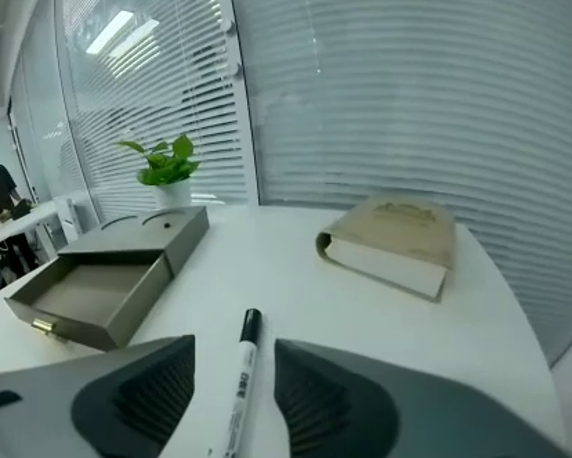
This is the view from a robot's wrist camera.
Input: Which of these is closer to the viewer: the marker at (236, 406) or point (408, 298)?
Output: The marker at (236, 406).
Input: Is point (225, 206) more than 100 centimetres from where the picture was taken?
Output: Nope
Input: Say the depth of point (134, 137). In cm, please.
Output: About 60.1 centimetres.
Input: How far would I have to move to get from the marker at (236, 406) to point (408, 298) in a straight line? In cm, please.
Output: Best guess: 20.4 centimetres.
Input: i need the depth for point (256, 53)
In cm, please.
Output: About 38.6 centimetres from the camera.
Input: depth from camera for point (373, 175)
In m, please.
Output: I'd say 0.433 metres.
